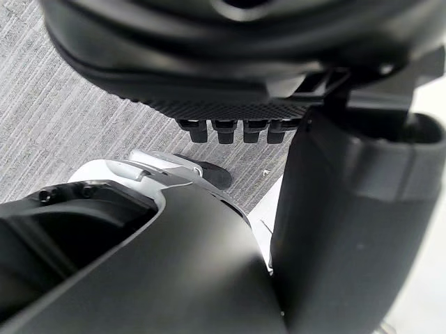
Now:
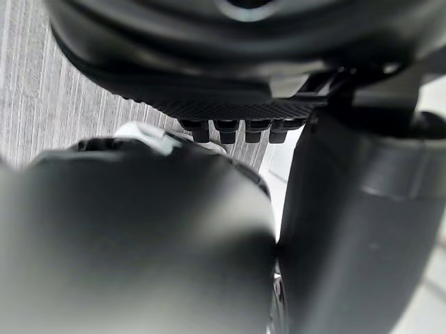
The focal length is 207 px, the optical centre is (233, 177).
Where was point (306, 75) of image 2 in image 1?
on the gripper
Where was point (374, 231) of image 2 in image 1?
moved
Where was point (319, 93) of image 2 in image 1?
on the gripper
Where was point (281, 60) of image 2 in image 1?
on the gripper
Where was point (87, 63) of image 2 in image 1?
on the gripper
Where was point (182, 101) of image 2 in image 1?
on the gripper
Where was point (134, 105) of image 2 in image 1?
hidden
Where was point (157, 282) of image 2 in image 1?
out of view
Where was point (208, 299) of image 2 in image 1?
out of view
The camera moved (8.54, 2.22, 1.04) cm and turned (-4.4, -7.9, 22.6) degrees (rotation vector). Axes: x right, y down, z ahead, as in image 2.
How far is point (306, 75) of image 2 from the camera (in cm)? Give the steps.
In image 1: it moves with the camera, so can't triangulate
Estimated depth ~ 5.0 cm
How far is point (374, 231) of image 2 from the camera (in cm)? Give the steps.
In image 1: it moved, so can't triangulate
Estimated depth ~ 4.5 cm
